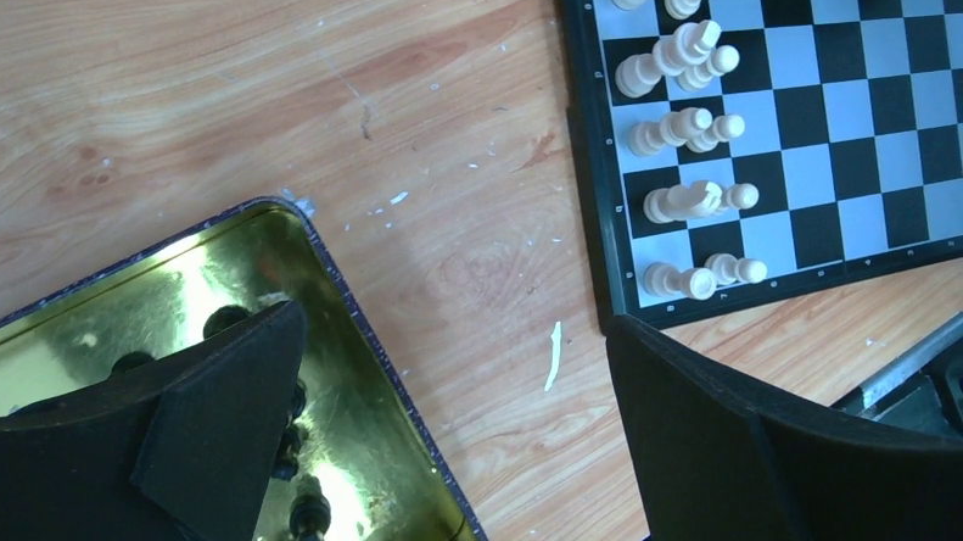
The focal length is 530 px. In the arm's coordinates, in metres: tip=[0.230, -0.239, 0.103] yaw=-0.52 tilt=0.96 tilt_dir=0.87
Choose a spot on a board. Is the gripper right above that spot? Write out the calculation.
Board: pixel (843, 26)
Where the gripper would land: (405, 305)
Offset right in the picture ~ 0.232 m
Offset up in the picture ~ 0.152 m
Picture right, in the arm's axes = (cos(yaw), sin(yaw)) = (cos(-0.52), sin(-0.52)) = (0.868, -0.497)
Picture up, in the arm's axes = (-sin(yaw), cos(yaw)) = (0.497, 0.868)
Move = offset right * picture right + offset up * picture up = 0.232 * (0.868, -0.497) + 0.152 * (0.497, 0.868) = (0.277, 0.017) m
Goal = tip + move = (0.230, -0.239) + (0.277, 0.017) = (0.507, -0.222) m
Length of the move = sqrt(0.277**2 + 0.017**2) = 0.278 m
Lined up (within 0.02 m)? 0.278 >= 0.02, so no
